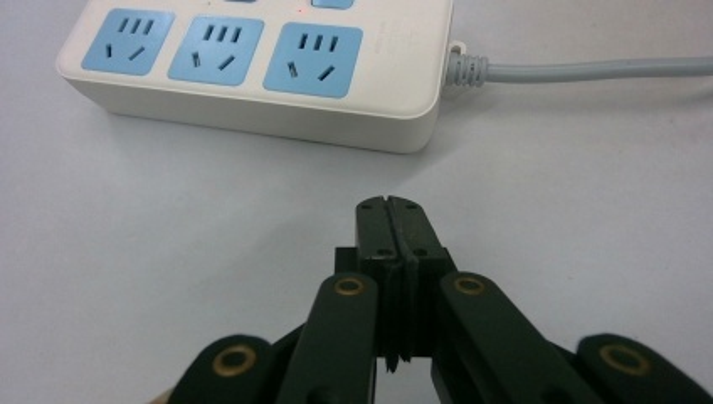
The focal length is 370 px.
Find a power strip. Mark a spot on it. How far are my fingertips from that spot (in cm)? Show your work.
Where the fingertips would meet: at (387, 226), depth ≈ 11.4 cm
Power strip: at (318, 71), depth ≈ 14.1 cm
Forward = object depth - fingertip depth = 14.1 - 11.4 = 2.7 cm
Right of the fingertips ≈ -2.4 cm
Down from the fingertips ≈ -5.8 cm
Total distance = sqrt(forward^2 + right^2 + down^2) = sqrt(2.7^2 + (-2.4)^2 + (-5.8)^2) = 6.8 cm
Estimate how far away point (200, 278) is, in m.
0.149
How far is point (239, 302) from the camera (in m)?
0.144
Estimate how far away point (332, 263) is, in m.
0.146
